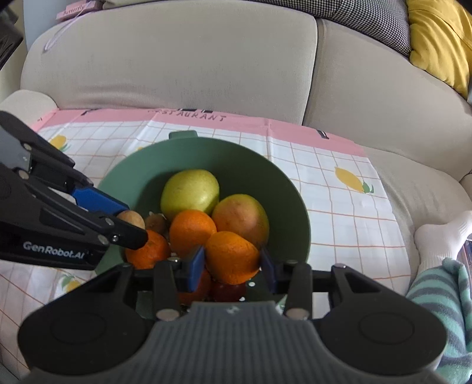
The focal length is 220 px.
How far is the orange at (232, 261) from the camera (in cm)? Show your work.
Real size ≈ 3.5 cm
Edges: (232, 232), (232, 284)
Size in pixels = 284 - 232 = 52 px
Distance = focal length * real size / size in pixels = 220 * 3.5 / 52 = 14.8 cm
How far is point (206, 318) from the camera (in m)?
0.055
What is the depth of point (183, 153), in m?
0.250
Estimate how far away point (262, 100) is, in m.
0.485
